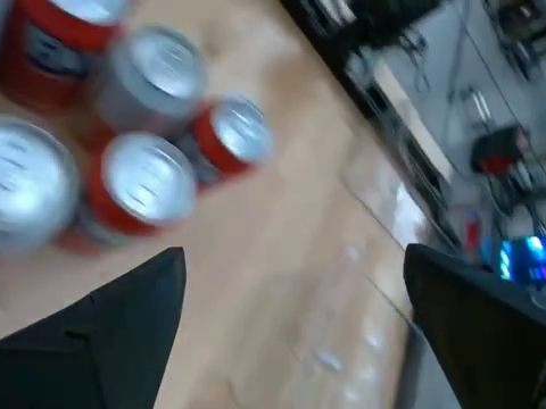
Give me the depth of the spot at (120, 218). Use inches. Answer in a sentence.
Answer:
In camera coordinates, the spot at (120, 218) has a depth of 8.1in.
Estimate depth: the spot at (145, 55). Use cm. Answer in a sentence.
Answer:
The distance between the lens and the spot at (145, 55) is 23.2cm.
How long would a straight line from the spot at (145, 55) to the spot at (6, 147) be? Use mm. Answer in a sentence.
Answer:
The estimated distance from the spot at (6, 147) to the spot at (145, 55) is 104mm.
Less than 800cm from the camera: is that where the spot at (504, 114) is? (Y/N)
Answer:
Y
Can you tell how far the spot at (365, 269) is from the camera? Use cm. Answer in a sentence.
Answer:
The range from the camera to the spot at (365, 269) is 53.8cm.
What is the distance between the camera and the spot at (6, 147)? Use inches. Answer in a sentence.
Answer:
The z-distance from the camera to the spot at (6, 147) is 6.6in.
